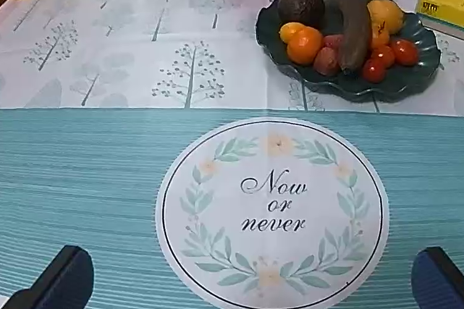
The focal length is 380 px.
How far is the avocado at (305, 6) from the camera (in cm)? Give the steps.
True span ≈ 6.4 cm
Edges: (275, 2), (324, 9)
Span in the image = √((324 − 275)² + (9 − 2)²) = 49 px
Distance from the camera = focal length × true span ÷ span in the image = 380 × 6.4 ÷ 49 = 49.6 cm
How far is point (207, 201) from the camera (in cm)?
33.1
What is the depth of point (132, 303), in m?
0.268
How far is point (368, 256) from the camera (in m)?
0.292
